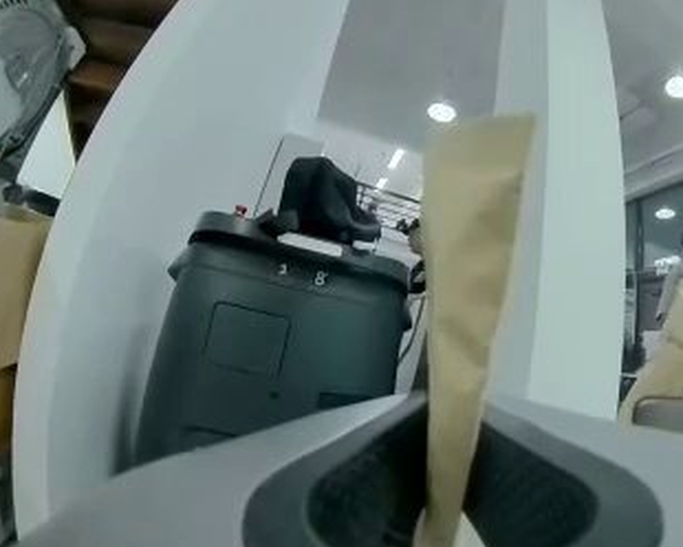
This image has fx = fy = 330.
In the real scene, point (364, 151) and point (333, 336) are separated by 6.05 m, point to point.
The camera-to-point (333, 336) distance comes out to 0.71 m.
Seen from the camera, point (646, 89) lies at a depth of 2.82 m.
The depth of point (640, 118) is 3.34 m.
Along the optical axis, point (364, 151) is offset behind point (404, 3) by 3.03 m.
